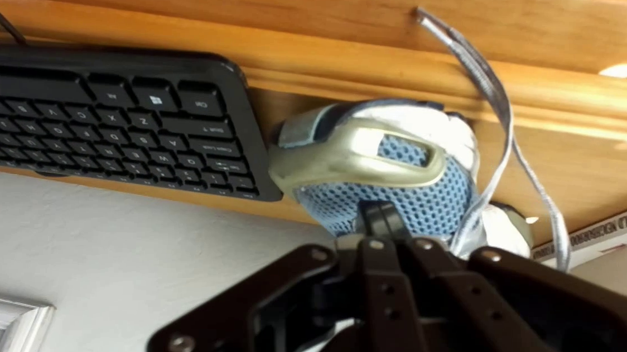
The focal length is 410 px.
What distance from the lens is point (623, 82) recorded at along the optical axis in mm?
216

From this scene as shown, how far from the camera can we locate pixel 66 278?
41.0cm

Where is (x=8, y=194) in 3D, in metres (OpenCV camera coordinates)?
(-0.335, 0.021, 0.439)

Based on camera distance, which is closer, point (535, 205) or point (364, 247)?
point (364, 247)

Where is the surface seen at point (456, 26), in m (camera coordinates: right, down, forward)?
(0.075, -0.079, 0.219)

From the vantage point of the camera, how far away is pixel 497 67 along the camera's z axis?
0.704ft

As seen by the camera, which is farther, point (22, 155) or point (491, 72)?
point (22, 155)

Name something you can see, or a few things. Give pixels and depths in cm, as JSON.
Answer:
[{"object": "black keyboard", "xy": [91, 121], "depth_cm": 23.0}]

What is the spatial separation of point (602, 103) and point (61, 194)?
1.584 ft

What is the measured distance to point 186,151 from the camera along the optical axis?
0.25 metres

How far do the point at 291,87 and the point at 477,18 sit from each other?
0.334ft

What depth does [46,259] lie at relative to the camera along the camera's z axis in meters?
0.42

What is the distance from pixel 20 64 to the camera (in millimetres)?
199

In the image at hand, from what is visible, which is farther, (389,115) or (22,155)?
(22,155)

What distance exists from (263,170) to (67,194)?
307 mm

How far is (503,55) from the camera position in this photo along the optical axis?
22.8 centimetres

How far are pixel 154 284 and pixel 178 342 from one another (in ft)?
1.19

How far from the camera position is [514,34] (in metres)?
0.22
